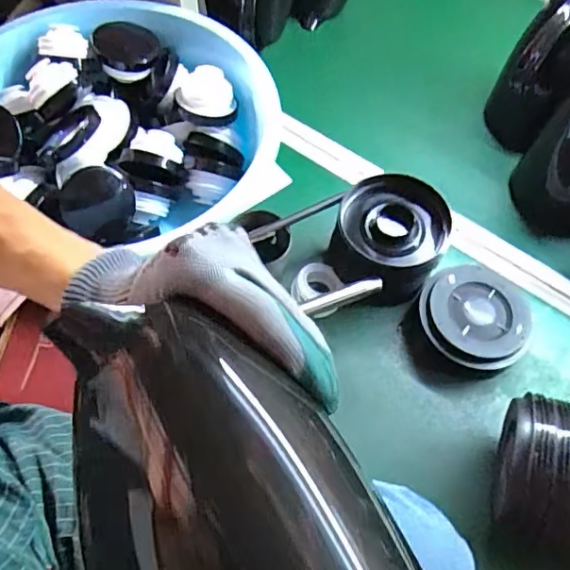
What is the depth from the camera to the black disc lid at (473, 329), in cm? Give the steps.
Edge pixels: (399, 323), (532, 323)
Real size across the view ≈ 14.6 cm
Size in the image = 532 − 399 = 133 px
Focal length ≈ 550 px
Distance from the camera = focal length × real size ÷ size in the image = 550 × 14.6 ÷ 133 = 60.4 cm
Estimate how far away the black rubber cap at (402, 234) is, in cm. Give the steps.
Edge pixels: (423, 181), (347, 283)
Real size across the view ≈ 14.6 cm
Size in the image = √((423 − 347)² + (283 − 181)²) = 127 px
Distance from the camera = focal length × real size ÷ size in the image = 550 × 14.6 ÷ 127 = 63.2 cm
